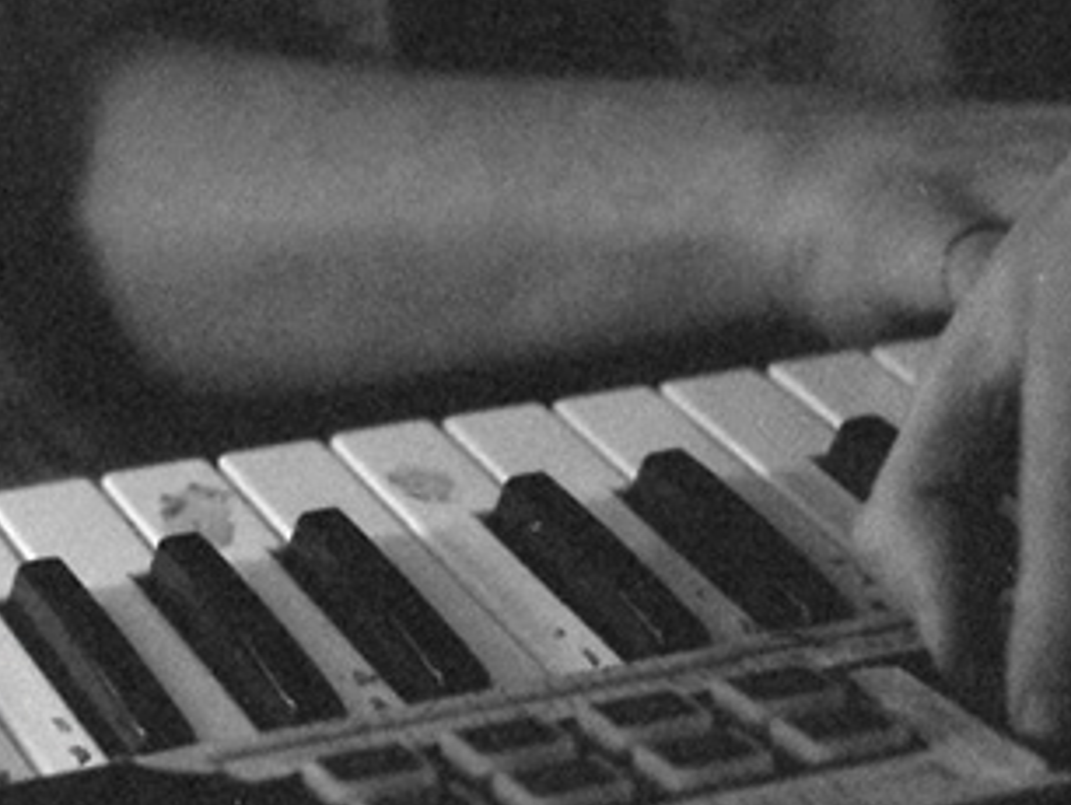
Query: Can you tell how far the black piano key at (733, 544) is from the camera in mm? Digits only.
Result: 851
Query: How far apart, point to point, are the white piano key at (684, 432) and the black piano key at (733, 544) in mm? Digits only.
Result: 64
Query: I want to know how far the white piano key at (684, 432) is from the camera. (Unit: mm) Digits only.
Result: 913
